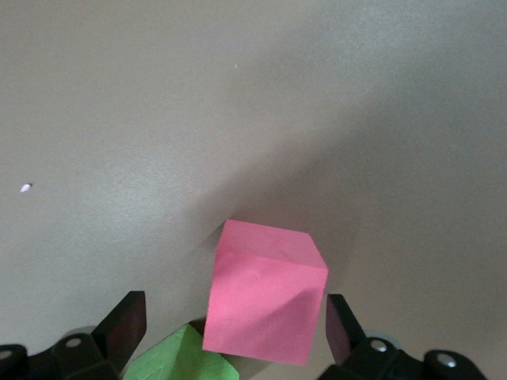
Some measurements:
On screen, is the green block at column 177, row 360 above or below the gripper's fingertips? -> Below.
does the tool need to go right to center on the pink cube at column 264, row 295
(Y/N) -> Y.
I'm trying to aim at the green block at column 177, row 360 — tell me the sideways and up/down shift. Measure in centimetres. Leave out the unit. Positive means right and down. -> (-4.1, 4.9)
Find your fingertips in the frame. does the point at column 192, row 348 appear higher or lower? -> Lower.
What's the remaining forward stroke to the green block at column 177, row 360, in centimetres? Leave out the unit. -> 3.0
